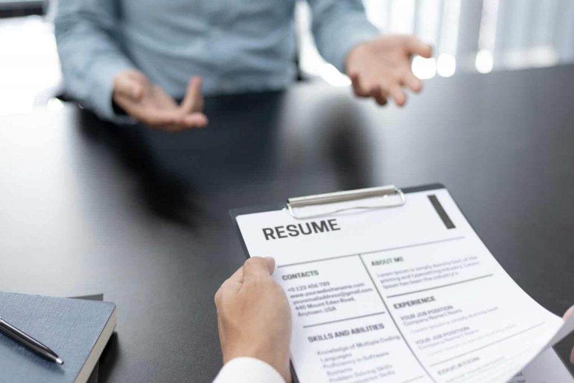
Need depth of the clipboard at pixel (331, 199) from the camera. Use a full sentence.
Answer:
The estimated depth of the clipboard at pixel (331, 199) from the camera is 36.9 inches.
